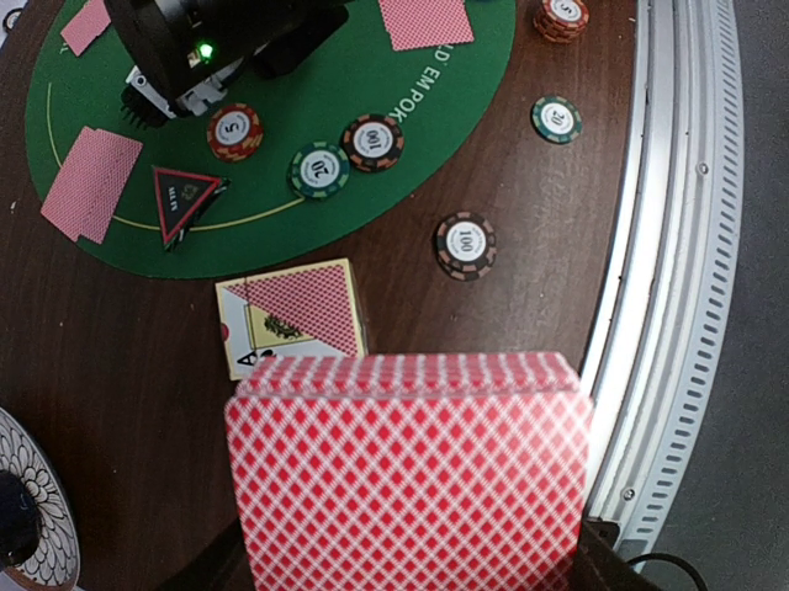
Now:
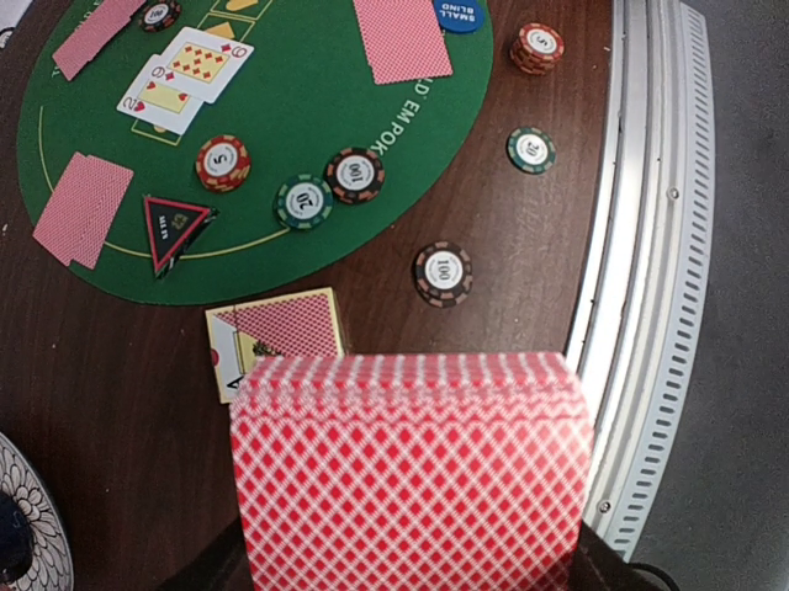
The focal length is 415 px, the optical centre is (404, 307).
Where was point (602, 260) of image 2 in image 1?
[630, 235]
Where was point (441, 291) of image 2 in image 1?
[464, 263]
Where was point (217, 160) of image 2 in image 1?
[229, 129]
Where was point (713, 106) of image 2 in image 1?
[741, 81]
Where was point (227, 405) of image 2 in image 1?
[236, 384]
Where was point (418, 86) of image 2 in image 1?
[438, 53]
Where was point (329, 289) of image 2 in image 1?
[346, 261]
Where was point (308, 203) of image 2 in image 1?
[324, 171]
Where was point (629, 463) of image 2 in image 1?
[655, 449]
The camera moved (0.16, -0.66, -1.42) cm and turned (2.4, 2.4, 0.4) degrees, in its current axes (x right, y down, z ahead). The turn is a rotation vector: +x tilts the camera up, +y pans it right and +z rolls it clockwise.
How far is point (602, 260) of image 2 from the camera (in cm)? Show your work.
Same point in image 1: (630, 235)
Lens distortion: too large to triangulate
Depth by eye: about 30.3 cm
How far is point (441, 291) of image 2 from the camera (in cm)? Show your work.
Same point in image 1: (464, 263)
Lens distortion: small
Without the rotation = (464, 263) rotated by (-2.4, -2.4, -0.4) degrees = (446, 280)
Disparity in y = 280 - 291 = -11 px
Pixels from centre = 280 - 307 = -27 px
Depth = (focal length * move down - pixels from centre * move ahead) / disparity = (415 * (-0.66) - (-27) * (-1.42)) / (-11) = (-273.9 - 38.34) / (-11) = -312.24 / (-11) = 28.4 cm
